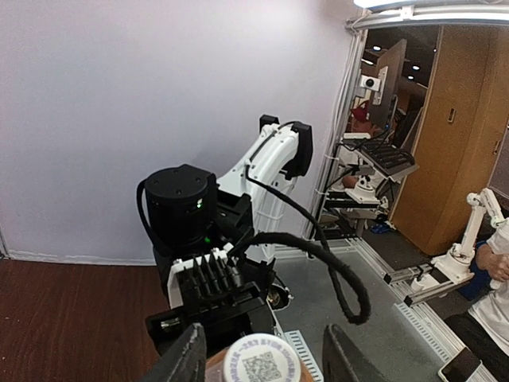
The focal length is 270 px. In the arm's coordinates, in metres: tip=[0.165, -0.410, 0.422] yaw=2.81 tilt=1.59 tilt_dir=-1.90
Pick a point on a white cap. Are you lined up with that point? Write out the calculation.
White cap: pixel (260, 356)
Going straight down, the gripper lands at: (264, 337)
Offset right in the picture ≈ -0.002 m
Offset up in the picture ≈ -0.008 m
Picture right, in the arm's axes = (cos(yaw), sin(yaw)) = (cos(2.81), sin(2.81)) = (-0.946, 0.326)
Picture up, in the arm's axes = (-sin(yaw), cos(yaw)) = (-0.326, -0.946)
Move = offset right * picture right + offset up * picture up = -0.002 * (-0.946, 0.326) + (-0.008) * (-0.326, -0.946) = (0.005, 0.007) m
New position = tip + move = (0.165, -0.410) + (0.005, 0.007) = (0.170, -0.403) m
Distance to move = sqrt(0.005^2 + 0.007^2) = 0.009 m
Lined up (within 0.02 m)? 0.009 < 0.02, so yes
